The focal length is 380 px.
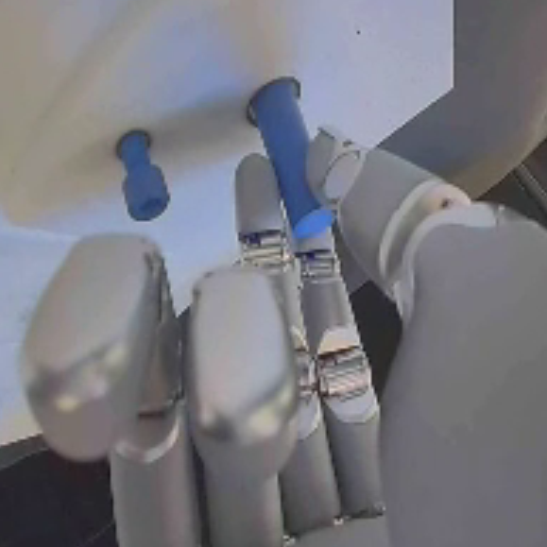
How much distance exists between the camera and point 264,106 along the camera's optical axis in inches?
5.14

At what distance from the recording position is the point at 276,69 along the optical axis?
131 millimetres

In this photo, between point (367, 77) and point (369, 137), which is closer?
point (367, 77)

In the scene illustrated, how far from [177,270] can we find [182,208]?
0.048 m

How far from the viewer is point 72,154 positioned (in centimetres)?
11.4

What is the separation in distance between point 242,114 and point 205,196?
4.1 centimetres

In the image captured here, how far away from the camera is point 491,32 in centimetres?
17.2

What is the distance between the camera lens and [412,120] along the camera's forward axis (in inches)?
8.62

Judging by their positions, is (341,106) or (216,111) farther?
(341,106)

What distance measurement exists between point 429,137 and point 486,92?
52mm

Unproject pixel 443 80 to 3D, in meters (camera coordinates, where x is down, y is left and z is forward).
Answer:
(-0.093, -0.094, 0.197)

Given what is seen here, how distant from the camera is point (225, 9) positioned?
0.331 ft

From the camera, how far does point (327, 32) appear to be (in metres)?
0.128

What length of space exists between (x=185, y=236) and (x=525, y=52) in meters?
0.239

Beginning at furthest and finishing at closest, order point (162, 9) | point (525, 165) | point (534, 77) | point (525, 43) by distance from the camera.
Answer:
point (525, 165) → point (534, 77) → point (525, 43) → point (162, 9)

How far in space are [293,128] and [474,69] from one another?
14.8 cm

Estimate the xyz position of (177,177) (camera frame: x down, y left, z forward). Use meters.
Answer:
(-0.029, 0.038, 0.150)

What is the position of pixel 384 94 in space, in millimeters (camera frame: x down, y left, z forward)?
(-73, -52, 180)

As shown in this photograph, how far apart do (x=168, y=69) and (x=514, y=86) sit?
0.273 meters

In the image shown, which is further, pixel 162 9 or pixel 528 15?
pixel 528 15

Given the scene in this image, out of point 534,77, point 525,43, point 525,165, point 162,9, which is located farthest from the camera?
point 525,165

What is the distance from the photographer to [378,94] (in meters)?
0.177

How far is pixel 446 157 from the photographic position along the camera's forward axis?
1.031 ft
